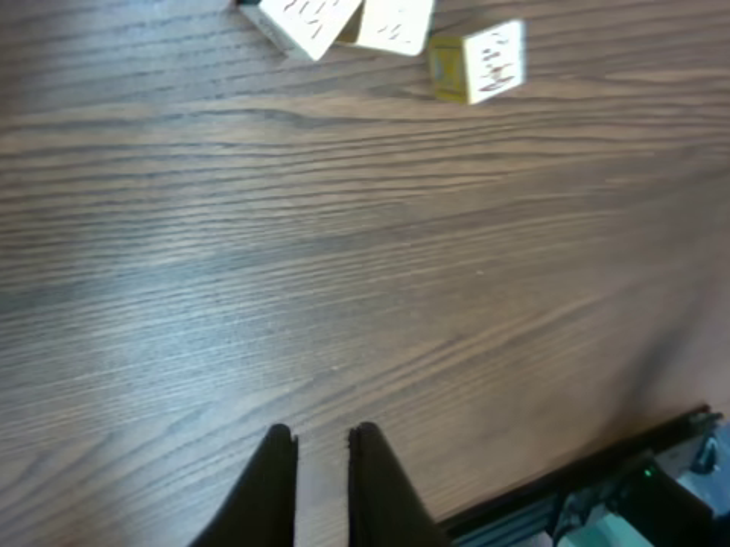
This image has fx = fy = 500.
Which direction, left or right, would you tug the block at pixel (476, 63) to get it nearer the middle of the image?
Left.

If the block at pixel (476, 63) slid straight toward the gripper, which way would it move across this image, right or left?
Left.

